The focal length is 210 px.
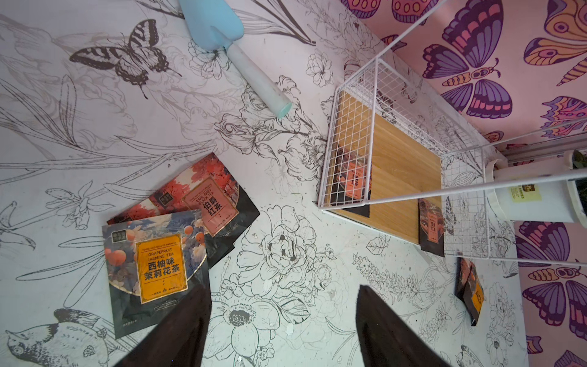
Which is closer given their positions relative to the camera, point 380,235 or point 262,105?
point 262,105

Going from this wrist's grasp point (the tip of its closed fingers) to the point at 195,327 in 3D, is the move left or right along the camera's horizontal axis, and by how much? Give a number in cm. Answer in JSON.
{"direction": "left", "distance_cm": 3.5}

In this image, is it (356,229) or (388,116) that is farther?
(388,116)

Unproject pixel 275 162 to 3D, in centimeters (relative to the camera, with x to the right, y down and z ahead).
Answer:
(-1.2, -2.2, 27.5)

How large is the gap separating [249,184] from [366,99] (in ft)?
0.933

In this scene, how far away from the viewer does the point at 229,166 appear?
0.246 metres

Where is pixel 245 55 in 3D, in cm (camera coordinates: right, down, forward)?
(-4.8, -14.7, 25.9)

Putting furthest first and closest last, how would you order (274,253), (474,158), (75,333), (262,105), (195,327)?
(474,158)
(262,105)
(274,253)
(75,333)
(195,327)

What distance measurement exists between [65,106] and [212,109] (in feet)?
0.424

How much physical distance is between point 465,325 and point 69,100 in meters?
0.695

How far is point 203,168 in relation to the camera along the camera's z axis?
0.226m

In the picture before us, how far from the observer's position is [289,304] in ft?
0.822

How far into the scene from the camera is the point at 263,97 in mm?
258

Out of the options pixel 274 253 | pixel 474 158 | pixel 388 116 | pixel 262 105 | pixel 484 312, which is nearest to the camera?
pixel 274 253

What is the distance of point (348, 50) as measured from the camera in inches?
15.23

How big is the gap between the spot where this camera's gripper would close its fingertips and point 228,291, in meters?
0.154

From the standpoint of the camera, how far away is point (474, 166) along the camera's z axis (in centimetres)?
55.8

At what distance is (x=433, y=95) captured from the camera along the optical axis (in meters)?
0.512

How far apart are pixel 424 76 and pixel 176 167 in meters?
0.586

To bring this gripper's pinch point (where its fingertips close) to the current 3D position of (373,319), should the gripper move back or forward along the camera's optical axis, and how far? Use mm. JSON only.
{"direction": "back", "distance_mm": 17}

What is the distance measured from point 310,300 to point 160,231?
19.3 centimetres

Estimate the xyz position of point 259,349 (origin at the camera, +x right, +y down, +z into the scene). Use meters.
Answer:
(-0.026, 0.175, 0.226)

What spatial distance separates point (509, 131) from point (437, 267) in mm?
508

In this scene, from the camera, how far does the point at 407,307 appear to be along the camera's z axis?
0.345m

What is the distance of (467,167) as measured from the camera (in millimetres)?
536

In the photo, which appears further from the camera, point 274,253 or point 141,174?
point 274,253

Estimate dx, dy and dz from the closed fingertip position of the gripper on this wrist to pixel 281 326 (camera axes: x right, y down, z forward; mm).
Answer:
(-3, 111, 146)
